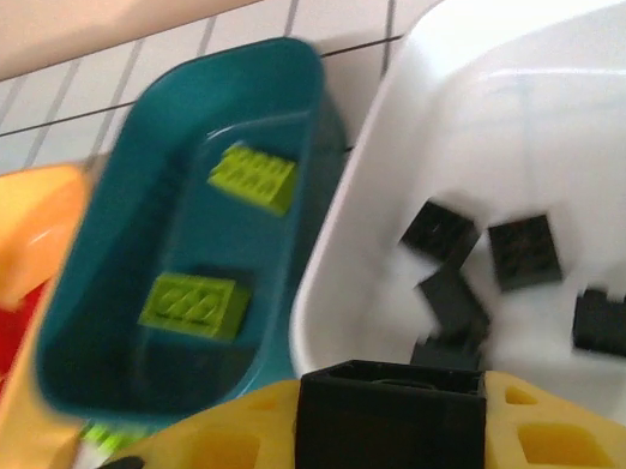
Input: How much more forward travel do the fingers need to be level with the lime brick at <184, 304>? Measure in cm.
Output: about 18.0cm
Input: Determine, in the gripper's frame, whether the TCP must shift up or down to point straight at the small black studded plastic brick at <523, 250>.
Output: down
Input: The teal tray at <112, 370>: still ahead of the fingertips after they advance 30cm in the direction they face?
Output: no
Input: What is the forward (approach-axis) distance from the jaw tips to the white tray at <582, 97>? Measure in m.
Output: about 0.219m
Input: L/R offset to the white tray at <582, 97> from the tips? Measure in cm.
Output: 11.9cm right
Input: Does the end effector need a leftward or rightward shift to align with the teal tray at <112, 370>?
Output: left
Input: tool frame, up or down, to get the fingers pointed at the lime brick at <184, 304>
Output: down
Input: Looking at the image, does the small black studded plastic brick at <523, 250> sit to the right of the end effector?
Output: yes
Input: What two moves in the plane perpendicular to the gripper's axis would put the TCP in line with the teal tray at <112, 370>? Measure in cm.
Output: 17.1cm left, 14.0cm down
